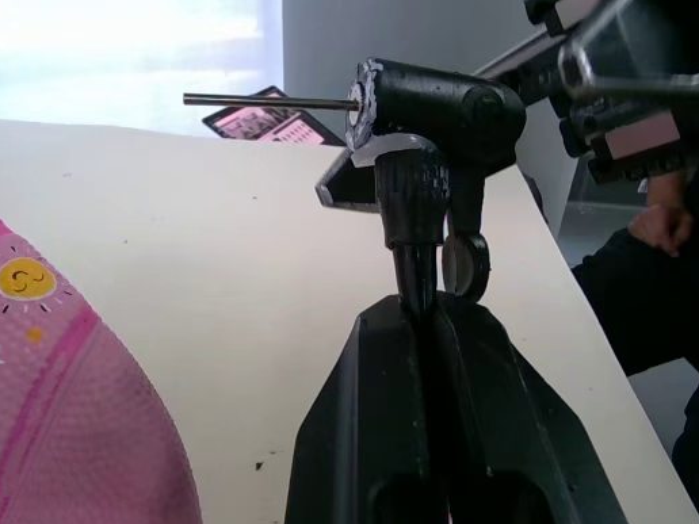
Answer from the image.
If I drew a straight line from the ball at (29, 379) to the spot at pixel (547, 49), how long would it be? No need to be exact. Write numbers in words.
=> Fifteen centimetres.
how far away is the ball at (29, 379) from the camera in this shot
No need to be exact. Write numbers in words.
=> Twelve centimetres.
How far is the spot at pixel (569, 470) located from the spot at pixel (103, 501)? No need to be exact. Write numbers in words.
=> Ten centimetres.
